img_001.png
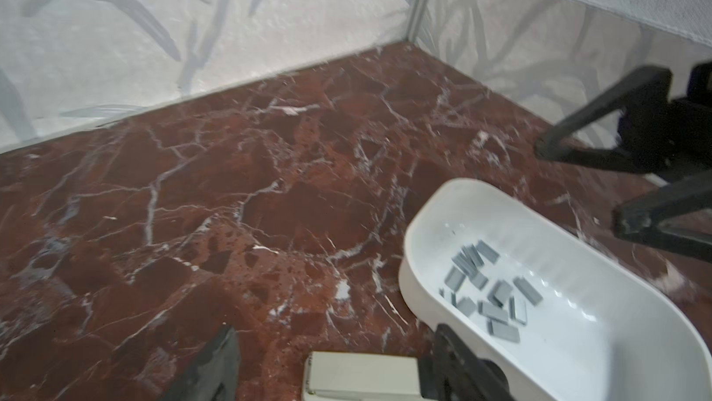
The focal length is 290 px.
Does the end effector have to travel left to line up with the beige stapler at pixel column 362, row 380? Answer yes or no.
No
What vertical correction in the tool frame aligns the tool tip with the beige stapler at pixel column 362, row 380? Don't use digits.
Down: fourteen centimetres
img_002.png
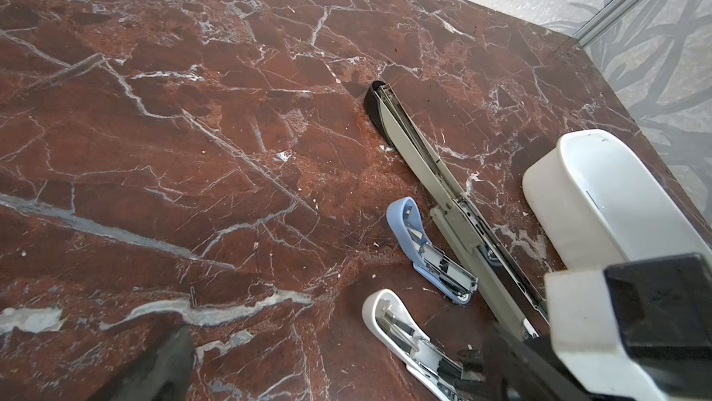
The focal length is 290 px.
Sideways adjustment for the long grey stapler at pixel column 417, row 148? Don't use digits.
Right: eight centimetres
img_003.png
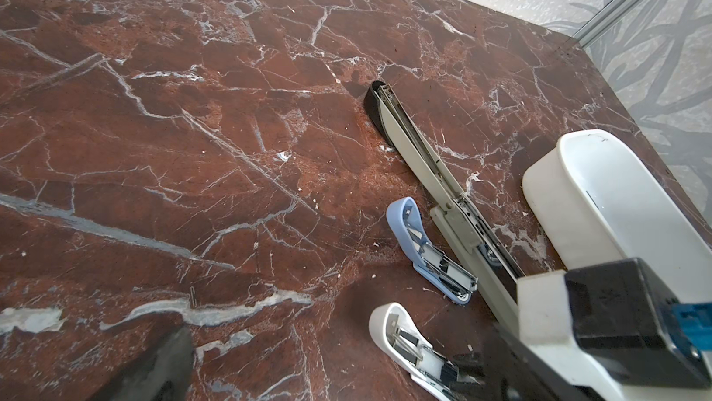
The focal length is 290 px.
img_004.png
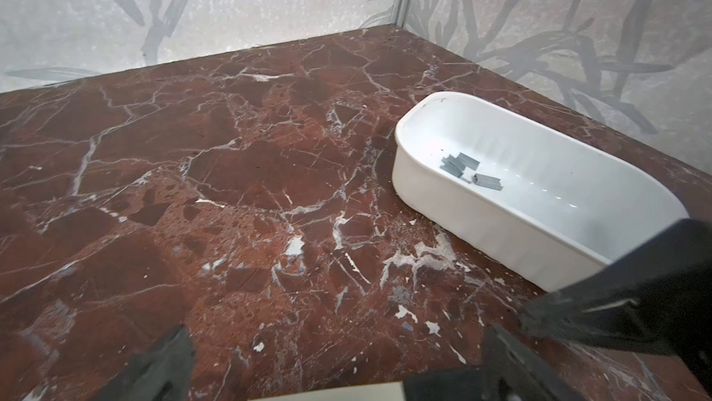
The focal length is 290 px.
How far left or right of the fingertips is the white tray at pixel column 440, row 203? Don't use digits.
Right: ten centimetres
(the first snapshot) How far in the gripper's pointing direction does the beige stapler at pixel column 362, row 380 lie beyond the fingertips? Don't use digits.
Seven centimetres
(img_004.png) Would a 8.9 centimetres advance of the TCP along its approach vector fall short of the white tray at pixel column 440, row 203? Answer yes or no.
Yes
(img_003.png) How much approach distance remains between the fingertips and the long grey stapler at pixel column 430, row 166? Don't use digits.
Twenty centimetres
